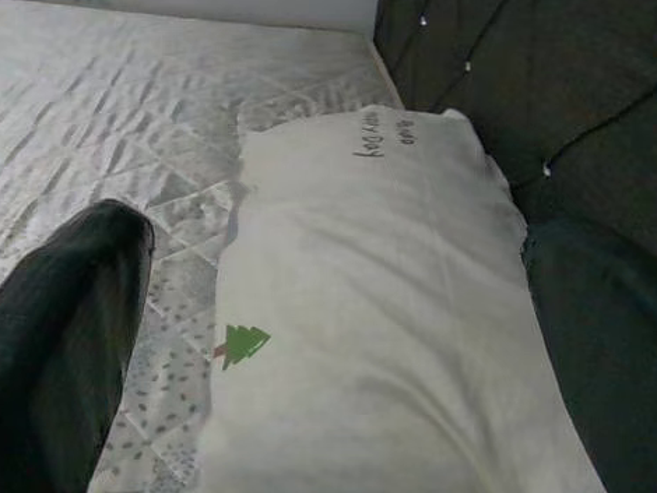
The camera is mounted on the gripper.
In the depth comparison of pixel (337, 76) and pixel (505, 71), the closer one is pixel (505, 71).
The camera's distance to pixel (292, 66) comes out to 124.9 cm.
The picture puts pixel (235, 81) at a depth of 114.9 cm.
